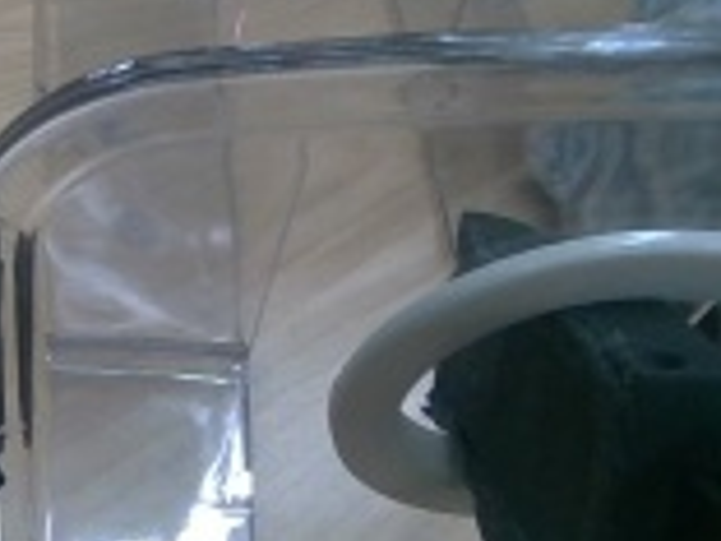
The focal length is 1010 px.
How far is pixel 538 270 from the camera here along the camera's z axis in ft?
0.303

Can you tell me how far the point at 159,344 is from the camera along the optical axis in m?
0.220

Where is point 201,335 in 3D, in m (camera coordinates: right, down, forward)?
(-0.037, 0.015, 0.225)

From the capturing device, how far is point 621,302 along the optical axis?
93 millimetres

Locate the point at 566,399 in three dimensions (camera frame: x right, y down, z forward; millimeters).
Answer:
(16, 11, 88)

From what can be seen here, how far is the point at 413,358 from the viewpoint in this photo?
0.097m

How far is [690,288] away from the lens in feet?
0.303

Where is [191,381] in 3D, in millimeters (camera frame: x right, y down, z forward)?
(-37, 24, 217)

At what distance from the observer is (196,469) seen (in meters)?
0.204

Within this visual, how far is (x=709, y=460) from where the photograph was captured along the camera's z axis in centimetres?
8.3

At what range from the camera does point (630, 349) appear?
0.085 meters

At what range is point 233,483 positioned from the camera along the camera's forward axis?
204mm
